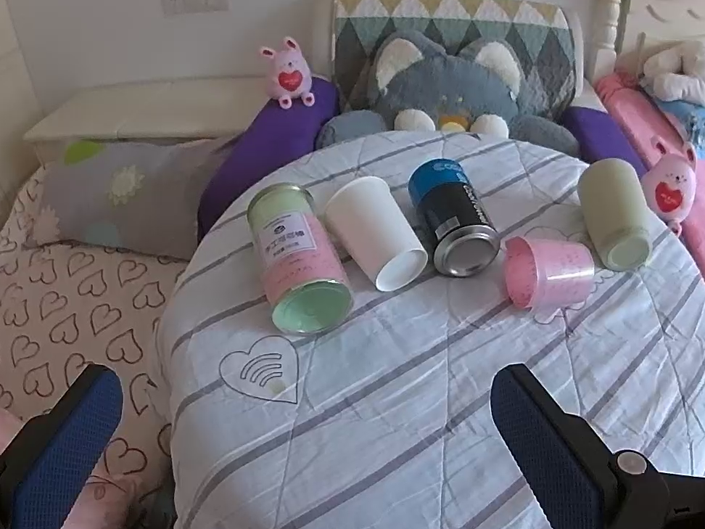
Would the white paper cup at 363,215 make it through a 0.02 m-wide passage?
no
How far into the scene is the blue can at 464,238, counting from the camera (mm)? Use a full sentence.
Looking through the camera, the blue can at 464,238 is about 361 mm away.
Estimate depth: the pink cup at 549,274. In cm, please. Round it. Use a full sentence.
From where the picture was taken, the pink cup at 549,274 is about 32 cm away.
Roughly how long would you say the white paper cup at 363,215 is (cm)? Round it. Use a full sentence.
The longest visible dimension of the white paper cup at 363,215 is 10 cm.
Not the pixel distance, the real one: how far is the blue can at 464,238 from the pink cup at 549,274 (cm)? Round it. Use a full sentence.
The real-world distance between the blue can at 464,238 and the pink cup at 549,274 is approximately 8 cm.
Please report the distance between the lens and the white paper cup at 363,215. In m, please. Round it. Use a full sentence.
The distance between the lens and the white paper cup at 363,215 is 0.38 m.
